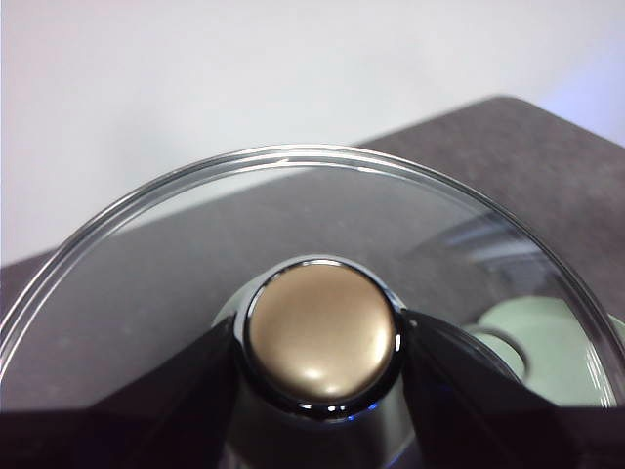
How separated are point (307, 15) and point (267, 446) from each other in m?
0.717

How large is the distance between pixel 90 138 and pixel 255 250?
0.928 ft

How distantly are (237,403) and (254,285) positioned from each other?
0.031 meters

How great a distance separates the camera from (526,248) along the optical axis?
185mm

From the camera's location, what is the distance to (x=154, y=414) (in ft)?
0.251

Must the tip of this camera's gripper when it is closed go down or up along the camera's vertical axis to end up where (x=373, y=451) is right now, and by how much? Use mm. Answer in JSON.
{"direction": "down", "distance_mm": 28}

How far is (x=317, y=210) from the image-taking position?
2.344 feet

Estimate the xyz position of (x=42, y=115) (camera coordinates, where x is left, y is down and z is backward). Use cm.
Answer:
(36.8, -15.8, -59.1)

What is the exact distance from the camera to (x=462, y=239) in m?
0.201

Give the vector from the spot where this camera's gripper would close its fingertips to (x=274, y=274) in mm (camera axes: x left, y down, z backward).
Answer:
(11, -17, 22)

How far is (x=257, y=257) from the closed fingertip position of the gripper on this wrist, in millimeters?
524

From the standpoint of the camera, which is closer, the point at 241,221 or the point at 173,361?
the point at 173,361

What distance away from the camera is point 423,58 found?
0.847 metres

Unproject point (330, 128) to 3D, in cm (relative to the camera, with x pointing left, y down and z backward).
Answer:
(-2.0, -20.1, -83.4)

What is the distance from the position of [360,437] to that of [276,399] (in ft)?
0.086

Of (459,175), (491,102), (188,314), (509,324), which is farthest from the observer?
(491,102)

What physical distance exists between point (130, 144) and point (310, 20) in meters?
0.341

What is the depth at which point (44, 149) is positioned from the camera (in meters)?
0.615

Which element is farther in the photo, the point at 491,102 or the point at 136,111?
the point at 491,102

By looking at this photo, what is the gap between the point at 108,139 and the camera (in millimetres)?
649

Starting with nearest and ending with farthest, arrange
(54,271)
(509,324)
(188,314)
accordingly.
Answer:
1. (54,271)
2. (509,324)
3. (188,314)

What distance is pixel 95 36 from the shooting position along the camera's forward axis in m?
0.577

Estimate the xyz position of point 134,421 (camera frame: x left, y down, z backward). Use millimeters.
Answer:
(29, 29, -70)

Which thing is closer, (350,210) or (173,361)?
(173,361)

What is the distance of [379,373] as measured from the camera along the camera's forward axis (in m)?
0.100

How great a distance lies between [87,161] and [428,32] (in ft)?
2.051

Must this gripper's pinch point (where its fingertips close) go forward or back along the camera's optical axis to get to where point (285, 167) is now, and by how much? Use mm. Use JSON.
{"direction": "forward", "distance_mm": 59}
